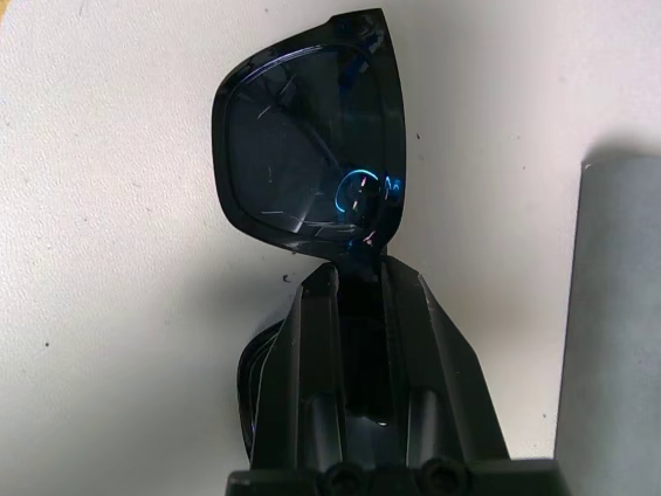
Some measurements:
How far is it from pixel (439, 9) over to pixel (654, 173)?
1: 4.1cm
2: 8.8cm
2: 8.8cm
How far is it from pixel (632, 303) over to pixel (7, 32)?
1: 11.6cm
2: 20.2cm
2: 20.2cm
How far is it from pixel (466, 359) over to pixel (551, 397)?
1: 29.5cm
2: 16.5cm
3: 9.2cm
3: 9.2cm
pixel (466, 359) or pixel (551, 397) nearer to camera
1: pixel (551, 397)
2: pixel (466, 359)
2: pixel (466, 359)
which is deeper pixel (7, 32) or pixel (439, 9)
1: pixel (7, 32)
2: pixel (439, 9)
2: pixel (439, 9)
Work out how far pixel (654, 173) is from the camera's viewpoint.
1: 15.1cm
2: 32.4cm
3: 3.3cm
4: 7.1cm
1: 15.1cm
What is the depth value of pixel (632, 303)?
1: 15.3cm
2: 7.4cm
1: 15.3cm
